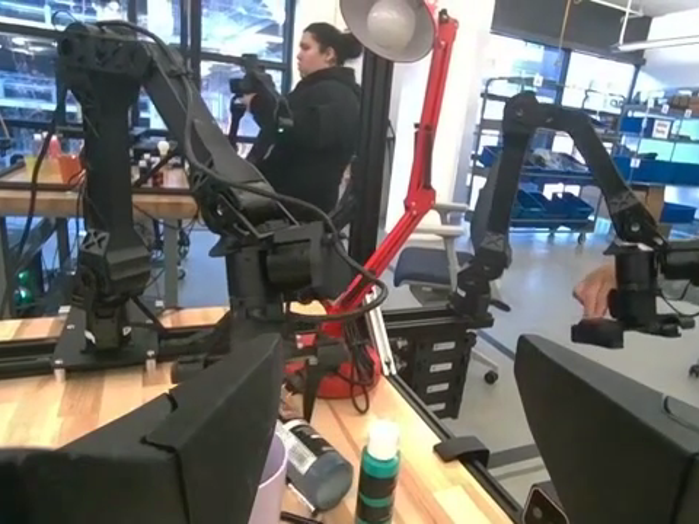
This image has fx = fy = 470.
[request] Quick one: depth of the surface at (568, 412)? (Unit: inches) Round it. Leave out the unit.
[reply] 3
[request] Estimate the distance between the camera and the surface at (379, 379). (Unit: inches) Round it. Leave out the unit.
[reply] 26
[request] Distance of the surface at (635, 351) from the lens? (Unit: inches) Round it. Leave out the unit.
[reply] 109
[request] From the camera's point of view, which is nearer: the surface at (179, 192) or the surface at (584, 408)?
[reply] surface at (584, 408)
[request] Tell me the distance from the camera to the surface at (404, 232). (Unit: inches) Round it. Leave out the unit.
[reply] 27
[request] Measure the straight-line distance from the surface at (635, 351) to the surface at (404, 232). (Unit: inches) Round it. Leave out the unit.
[reply] 108
[request] What is the distance between the surface at (568, 412) and the surface at (149, 430), measured point to point? (Unit: inches) Round it. Leave out the unit.
[reply] 3
[request] Judging from the image, how far is the surface at (584, 408) from the surface at (179, 192)? (Unit: inches) Round it. Leave out the unit.
[reply] 79
